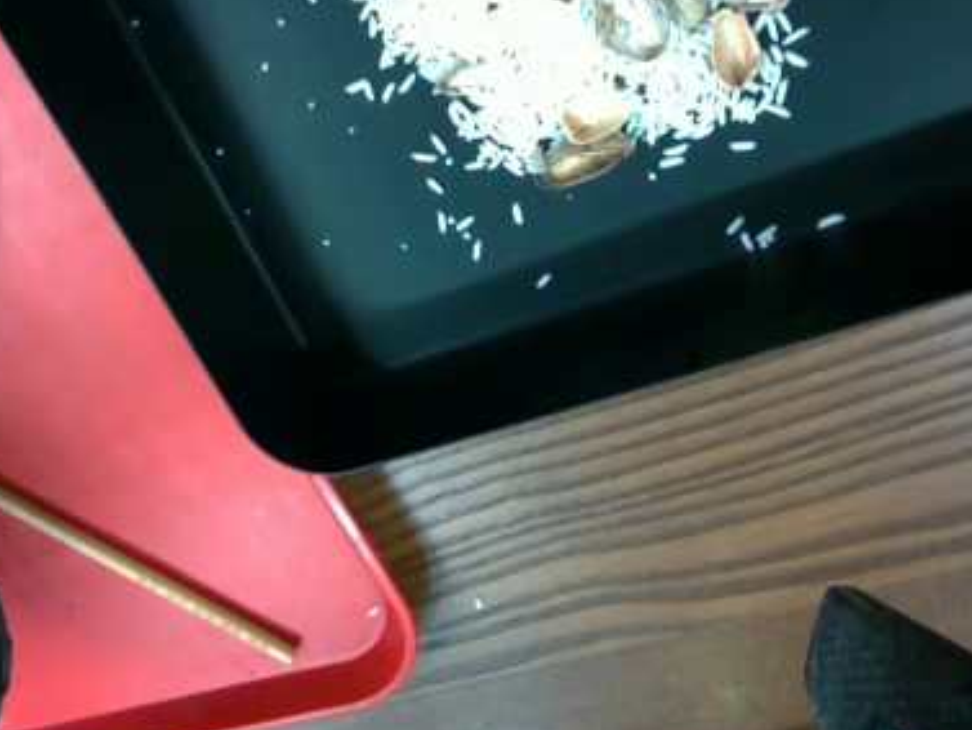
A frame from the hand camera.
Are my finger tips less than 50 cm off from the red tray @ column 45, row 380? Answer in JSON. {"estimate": true}
